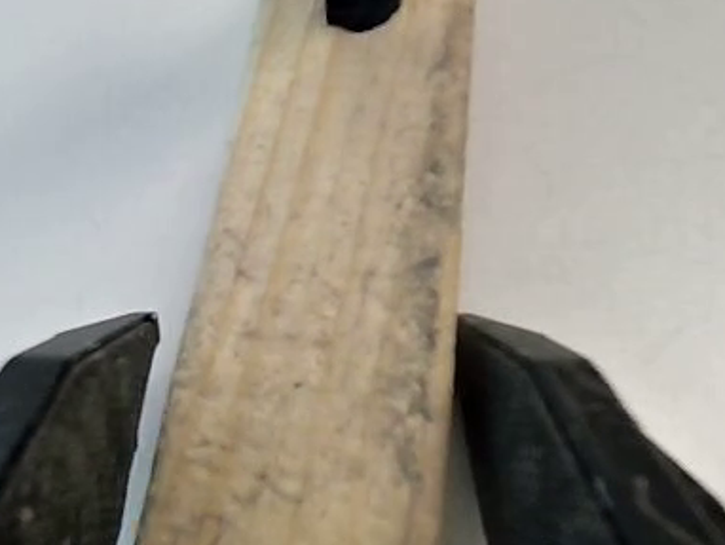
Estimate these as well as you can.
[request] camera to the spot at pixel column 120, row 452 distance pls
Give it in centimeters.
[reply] around 7.7 cm
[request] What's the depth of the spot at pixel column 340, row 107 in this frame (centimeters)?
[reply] around 9.8 cm
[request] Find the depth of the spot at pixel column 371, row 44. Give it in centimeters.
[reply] around 10.2 cm
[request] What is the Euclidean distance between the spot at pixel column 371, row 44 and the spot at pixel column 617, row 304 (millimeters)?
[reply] around 61 mm
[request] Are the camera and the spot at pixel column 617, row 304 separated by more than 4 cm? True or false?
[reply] true
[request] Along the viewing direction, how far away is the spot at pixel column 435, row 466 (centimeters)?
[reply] around 7.9 cm
